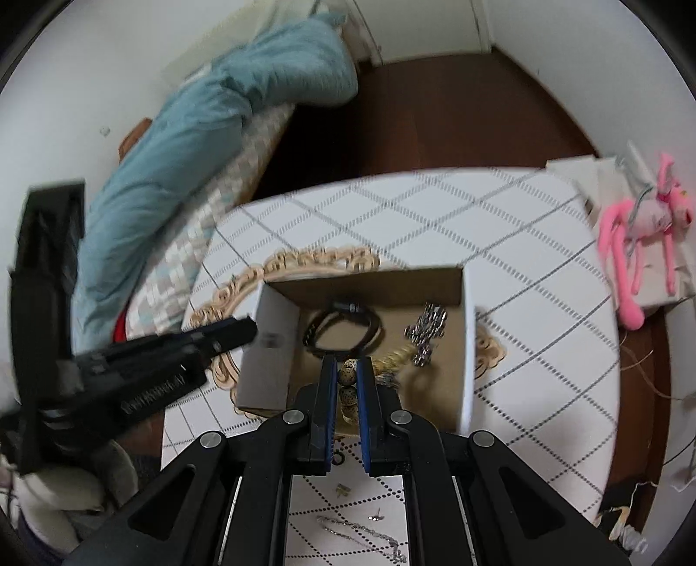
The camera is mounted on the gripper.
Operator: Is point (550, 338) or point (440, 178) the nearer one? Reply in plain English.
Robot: The closer one is point (550, 338).
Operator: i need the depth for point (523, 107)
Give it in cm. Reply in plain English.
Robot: Around 82.5 centimeters.
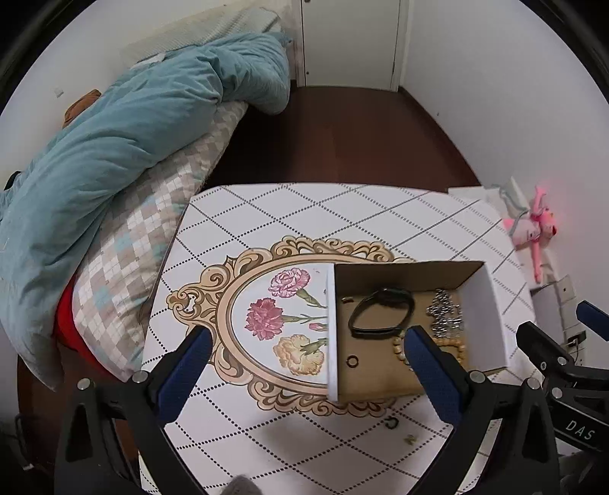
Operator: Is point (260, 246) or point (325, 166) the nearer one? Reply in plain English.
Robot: The closer one is point (260, 246).
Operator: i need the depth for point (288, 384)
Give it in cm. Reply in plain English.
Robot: Around 21.6 centimeters.
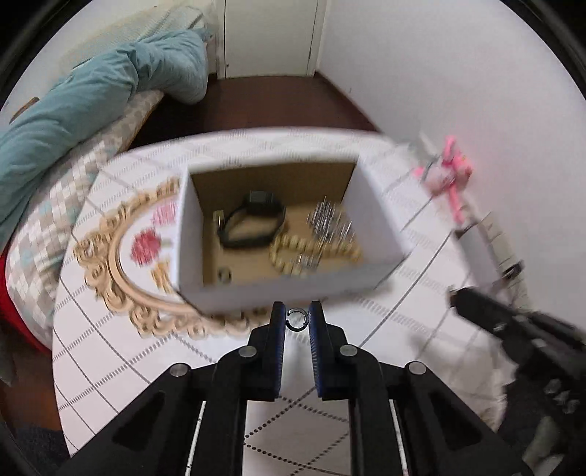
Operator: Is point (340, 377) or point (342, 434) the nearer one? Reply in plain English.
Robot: The closer one is point (340, 377).
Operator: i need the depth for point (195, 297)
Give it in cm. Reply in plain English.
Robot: Around 14.7 centimeters.
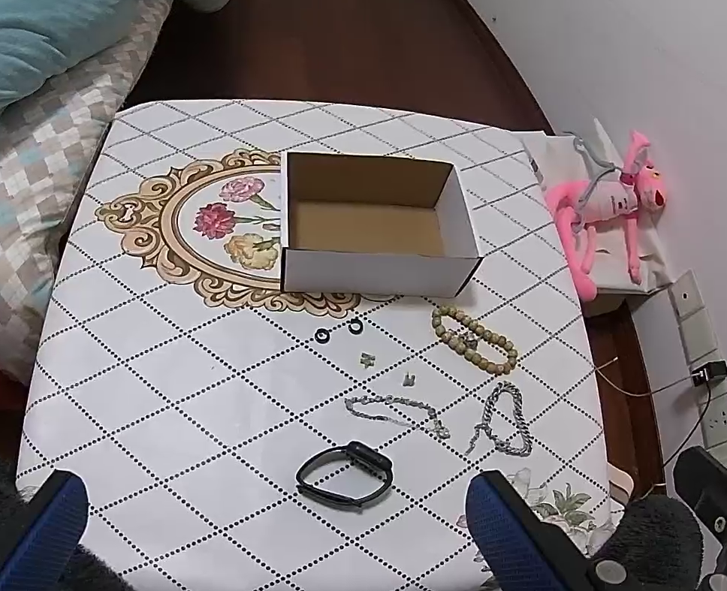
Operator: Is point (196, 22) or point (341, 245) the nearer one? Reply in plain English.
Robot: The closer one is point (341, 245).
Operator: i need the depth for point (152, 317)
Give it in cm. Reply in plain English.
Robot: Around 39.1 centimeters.
